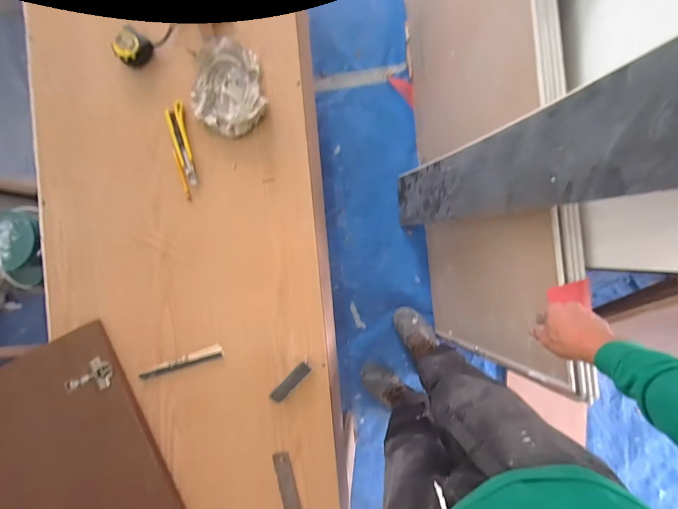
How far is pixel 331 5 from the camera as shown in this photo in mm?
1269

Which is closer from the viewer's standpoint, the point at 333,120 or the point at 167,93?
the point at 167,93

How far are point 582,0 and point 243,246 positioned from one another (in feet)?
2.755

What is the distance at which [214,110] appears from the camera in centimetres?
72.8

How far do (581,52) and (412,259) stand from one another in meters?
0.768

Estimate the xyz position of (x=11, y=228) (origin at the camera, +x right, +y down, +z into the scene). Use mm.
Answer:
(-978, -77, 1050)

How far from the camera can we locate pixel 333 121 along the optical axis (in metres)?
1.354

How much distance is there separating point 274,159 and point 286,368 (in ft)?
1.434

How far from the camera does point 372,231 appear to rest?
1322mm

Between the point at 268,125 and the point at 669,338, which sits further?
the point at 669,338

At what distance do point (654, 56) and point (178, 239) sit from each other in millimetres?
824

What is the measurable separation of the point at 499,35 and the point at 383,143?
0.592 m

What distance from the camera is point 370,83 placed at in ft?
4.371

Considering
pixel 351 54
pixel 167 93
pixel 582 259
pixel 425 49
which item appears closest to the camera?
pixel 582 259

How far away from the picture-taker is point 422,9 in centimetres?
121.2

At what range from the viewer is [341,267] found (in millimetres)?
1320

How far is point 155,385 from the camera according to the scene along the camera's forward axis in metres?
0.749

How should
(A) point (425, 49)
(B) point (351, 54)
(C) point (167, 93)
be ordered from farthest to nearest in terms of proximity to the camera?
(B) point (351, 54)
(A) point (425, 49)
(C) point (167, 93)

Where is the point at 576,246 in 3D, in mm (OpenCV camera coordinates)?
(475, -16, 701)

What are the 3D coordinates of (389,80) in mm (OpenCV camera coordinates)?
(191, -651, 1314)

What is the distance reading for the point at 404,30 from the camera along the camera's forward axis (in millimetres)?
1312

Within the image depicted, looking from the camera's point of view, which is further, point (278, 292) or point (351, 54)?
point (351, 54)

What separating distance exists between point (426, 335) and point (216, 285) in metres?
0.816
